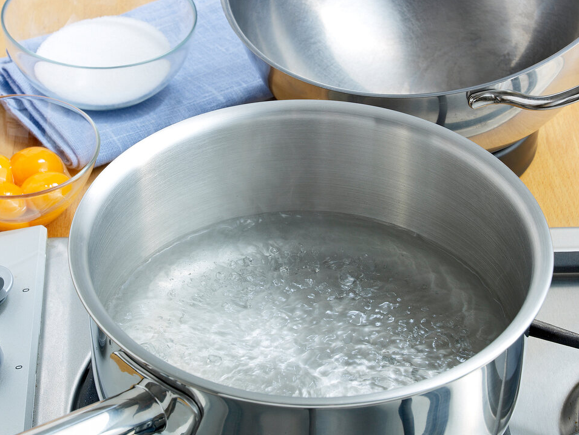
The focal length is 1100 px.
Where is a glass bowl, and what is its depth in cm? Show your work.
Position in the image: (99, 34)
Edge pixels: (4, 35), (192, 31)
Apparent span = √((192 - 4)² + (35 - 31)²) = 188 px
Actual span ≈ 14.6 cm
Depth = focal length · actual span / apparent span = 1100 · 14.6 / 188 = 85.4 cm
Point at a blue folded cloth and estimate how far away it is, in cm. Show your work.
Position in the image: (172, 104)
Edge pixels: (28, 126), (249, 60)
Apparent span = √((249 - 28)² + (126 - 60)²) = 231 px
Actual span ≈ 17.5 cm
Depth = focal length · actual span / apparent span = 1100 · 17.5 / 231 = 83.3 cm
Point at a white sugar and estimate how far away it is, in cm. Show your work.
Position in the image: (104, 53)
Edge pixels: (34, 67), (169, 49)
Apparent span = √((169 - 34)² + (67 - 49)²) = 136 px
Actual span ≈ 10.1 cm
Depth = focal length · actual span / apparent span = 1100 · 10.1 / 136 = 81.7 cm
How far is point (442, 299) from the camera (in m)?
0.643
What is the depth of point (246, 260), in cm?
66.8
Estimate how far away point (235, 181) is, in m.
0.663
